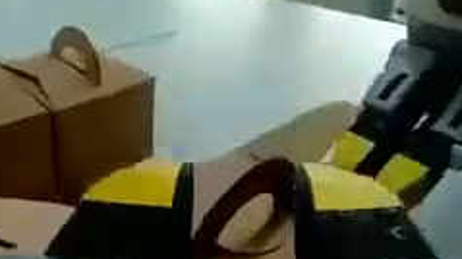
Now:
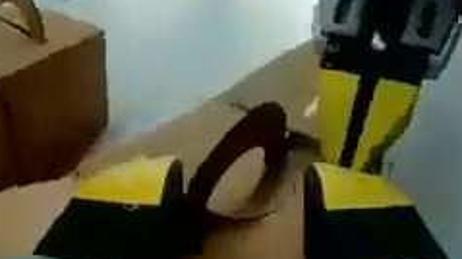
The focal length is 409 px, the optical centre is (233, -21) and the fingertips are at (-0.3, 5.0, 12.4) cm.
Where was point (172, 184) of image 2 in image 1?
[183, 188]
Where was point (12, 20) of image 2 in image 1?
[72, 62]
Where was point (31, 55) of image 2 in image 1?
[87, 94]
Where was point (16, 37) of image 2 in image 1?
[74, 77]
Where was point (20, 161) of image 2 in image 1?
[64, 183]
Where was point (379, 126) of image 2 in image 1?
[395, 182]
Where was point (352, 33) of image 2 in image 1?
[388, 110]
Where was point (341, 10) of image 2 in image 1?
[388, 89]
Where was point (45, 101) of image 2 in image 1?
[93, 134]
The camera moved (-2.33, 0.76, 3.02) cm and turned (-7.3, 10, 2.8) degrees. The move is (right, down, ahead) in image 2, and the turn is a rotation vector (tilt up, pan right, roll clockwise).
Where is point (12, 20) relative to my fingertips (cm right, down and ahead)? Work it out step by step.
Same point in image 1: (72, 62)
Lens distortion: too large to triangulate
Depth by eye ≈ 26.1 cm
Right of the camera ≈ -15.8 cm
Down from the camera ≈ 2.9 cm
Offset = (right, down, depth) − fingertips = (-15.8, 2.9, 26.1) − (-0.3, 5.0, 12.4) = (-15.5, -2.1, 13.7) cm
If I closed now, would that point be between the fingertips? no
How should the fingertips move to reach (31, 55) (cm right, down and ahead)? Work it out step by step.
Same point in image 1: (87, 94)
Lens distortion: too large to triangulate
Depth by eye ≈ 22.6 cm
Right of the camera ≈ -12.4 cm
Down from the camera ≈ 4.6 cm
Offset = (right, down, depth) − fingertips = (-12.4, 4.6, 22.6) − (-0.3, 5.0, 12.4) = (-12.1, -0.4, 10.2) cm
If I closed now, would that point be between the fingertips? no
